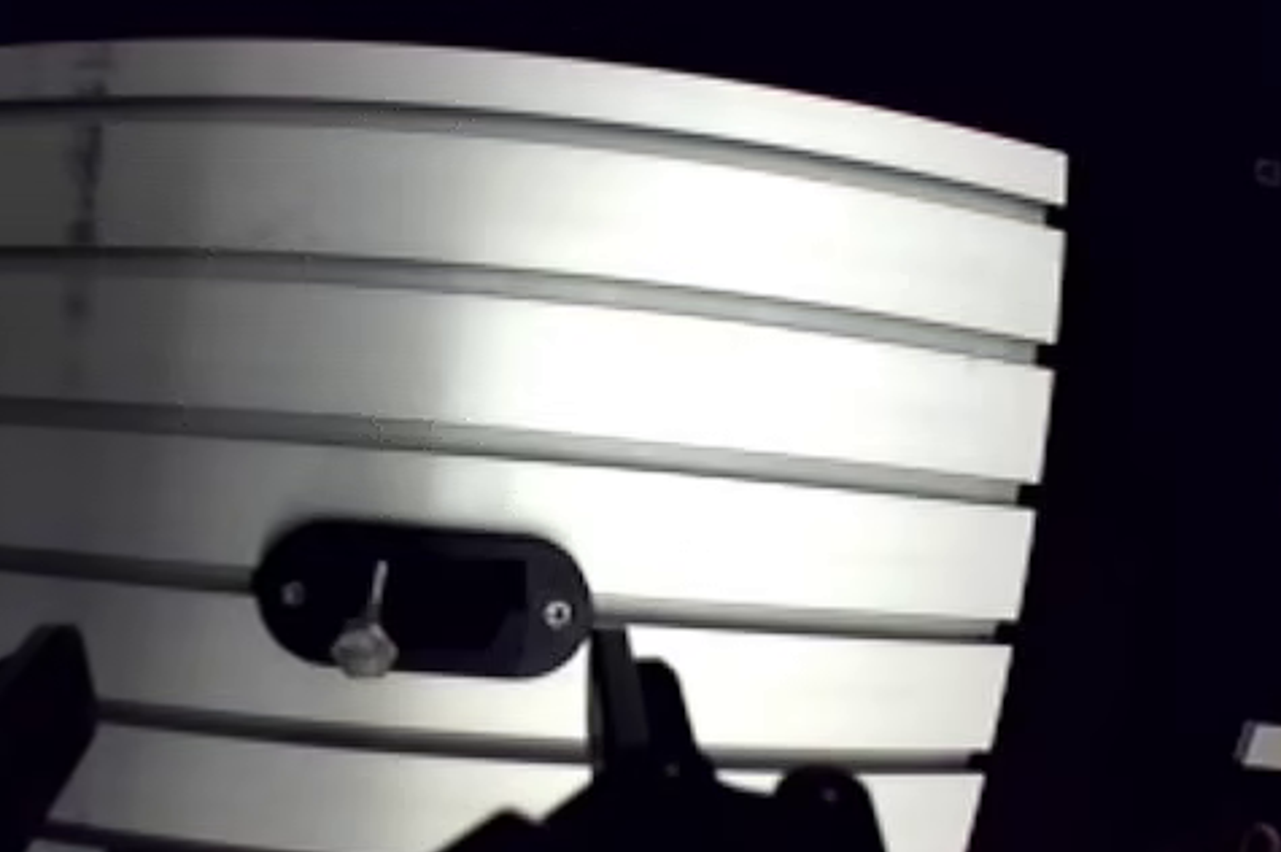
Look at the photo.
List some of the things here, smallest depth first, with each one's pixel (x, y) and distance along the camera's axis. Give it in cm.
- metal screw: [362, 648]; 27.4 cm
- black oval plastic part: [451, 602]; 29.8 cm

